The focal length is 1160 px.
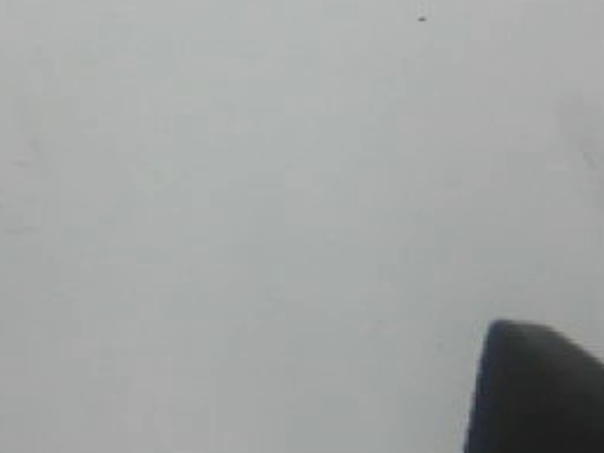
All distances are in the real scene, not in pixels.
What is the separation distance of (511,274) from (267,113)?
0.106m

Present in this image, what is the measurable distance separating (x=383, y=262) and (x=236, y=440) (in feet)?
0.269

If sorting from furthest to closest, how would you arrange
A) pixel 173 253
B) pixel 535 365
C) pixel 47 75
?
pixel 47 75
pixel 173 253
pixel 535 365

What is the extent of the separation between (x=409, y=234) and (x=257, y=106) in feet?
0.253

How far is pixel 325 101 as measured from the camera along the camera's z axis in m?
0.448

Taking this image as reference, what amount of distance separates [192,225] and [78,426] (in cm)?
8.3

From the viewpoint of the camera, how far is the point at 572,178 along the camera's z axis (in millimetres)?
433

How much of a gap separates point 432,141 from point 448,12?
67 millimetres

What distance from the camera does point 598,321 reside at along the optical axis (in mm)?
402

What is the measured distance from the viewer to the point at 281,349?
1.272ft

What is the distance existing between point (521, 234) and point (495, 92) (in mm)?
64

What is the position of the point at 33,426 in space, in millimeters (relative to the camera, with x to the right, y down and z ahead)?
(-84, 63, 367)

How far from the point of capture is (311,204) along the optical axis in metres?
0.420

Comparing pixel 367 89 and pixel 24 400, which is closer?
pixel 24 400

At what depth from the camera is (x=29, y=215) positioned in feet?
1.346

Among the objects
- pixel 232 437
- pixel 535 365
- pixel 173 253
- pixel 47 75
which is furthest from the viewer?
pixel 47 75

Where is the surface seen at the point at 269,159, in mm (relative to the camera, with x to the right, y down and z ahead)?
(-12, -24, 430)

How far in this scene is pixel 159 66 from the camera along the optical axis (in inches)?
17.83

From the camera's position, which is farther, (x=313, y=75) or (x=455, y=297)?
(x=313, y=75)

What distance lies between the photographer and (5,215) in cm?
41.0

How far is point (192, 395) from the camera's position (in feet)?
1.234

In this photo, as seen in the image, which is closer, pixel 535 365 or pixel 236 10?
pixel 535 365

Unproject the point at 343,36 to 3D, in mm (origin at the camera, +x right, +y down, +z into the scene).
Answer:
(17, -76, 466)
